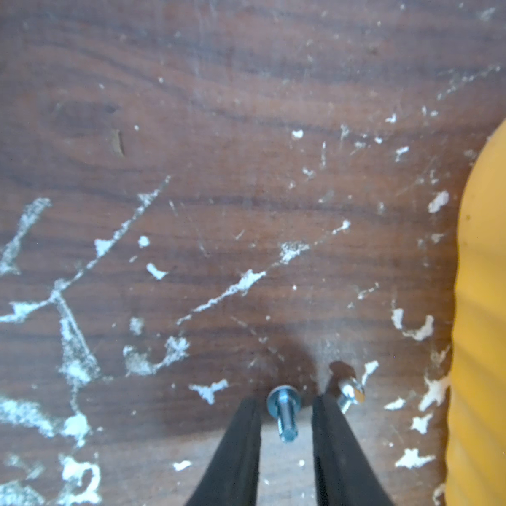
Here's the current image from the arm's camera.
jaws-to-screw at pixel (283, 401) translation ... 0.000 m right / 0.002 m up / 0.002 m forward
